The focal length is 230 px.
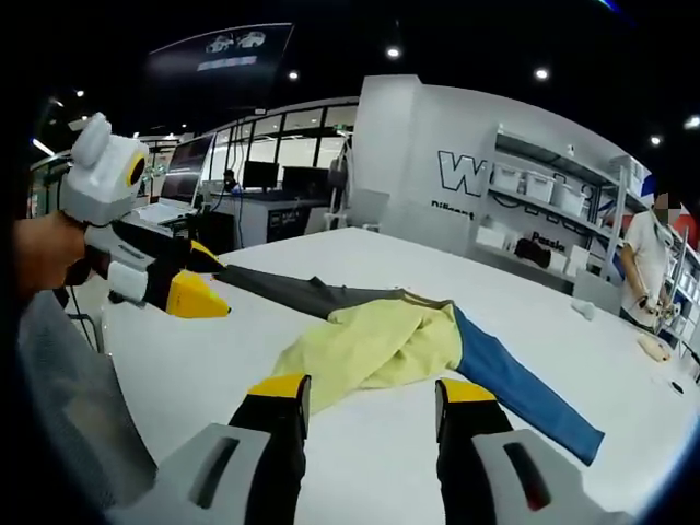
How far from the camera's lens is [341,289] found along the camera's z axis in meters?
0.51

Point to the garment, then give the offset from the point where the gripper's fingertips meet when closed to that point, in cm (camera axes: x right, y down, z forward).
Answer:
(382, 338), offset (1.6, 3.5, 18.8)

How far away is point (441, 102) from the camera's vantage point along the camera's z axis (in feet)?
6.92

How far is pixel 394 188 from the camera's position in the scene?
245.7 cm

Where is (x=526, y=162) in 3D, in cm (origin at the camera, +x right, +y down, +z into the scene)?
(182.7, -125.0, 187.8)

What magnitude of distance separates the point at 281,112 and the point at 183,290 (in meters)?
4.91

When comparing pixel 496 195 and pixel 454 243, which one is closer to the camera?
pixel 454 243

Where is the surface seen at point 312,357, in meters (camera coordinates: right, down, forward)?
(-0.062, 0.102, 0.268)

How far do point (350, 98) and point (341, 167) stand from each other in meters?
1.64

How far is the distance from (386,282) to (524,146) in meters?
2.15

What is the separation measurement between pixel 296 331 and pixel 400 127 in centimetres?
262.3

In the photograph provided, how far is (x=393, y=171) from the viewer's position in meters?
2.40

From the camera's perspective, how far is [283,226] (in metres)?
2.28

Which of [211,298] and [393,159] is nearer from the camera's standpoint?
[211,298]

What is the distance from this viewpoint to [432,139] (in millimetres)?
2311

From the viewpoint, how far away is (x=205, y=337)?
28.5 cm

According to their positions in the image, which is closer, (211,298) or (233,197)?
(211,298)

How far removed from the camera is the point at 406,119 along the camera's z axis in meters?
2.17
